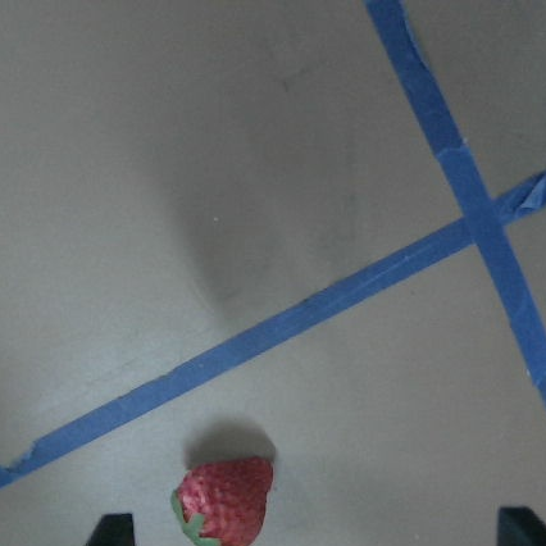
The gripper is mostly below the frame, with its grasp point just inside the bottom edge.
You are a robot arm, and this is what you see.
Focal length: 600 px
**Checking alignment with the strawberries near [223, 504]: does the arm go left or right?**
left

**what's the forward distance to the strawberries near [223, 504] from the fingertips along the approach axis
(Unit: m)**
0.030 m

